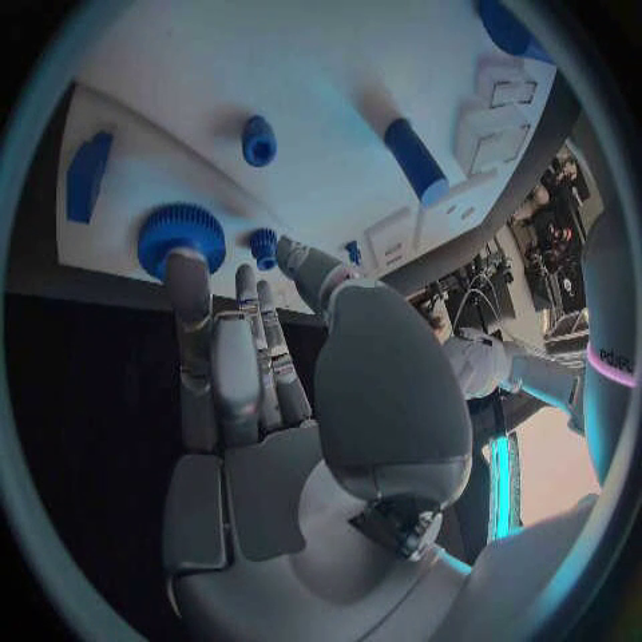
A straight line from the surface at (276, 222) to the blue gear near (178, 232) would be 7.0 cm long.
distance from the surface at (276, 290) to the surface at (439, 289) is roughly 138.6 cm
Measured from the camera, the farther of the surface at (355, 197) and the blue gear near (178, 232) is the surface at (355, 197).
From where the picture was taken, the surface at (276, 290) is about 22.7 cm away.
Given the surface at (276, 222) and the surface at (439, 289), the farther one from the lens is the surface at (439, 289).
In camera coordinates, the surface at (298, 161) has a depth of 8.0 cm.
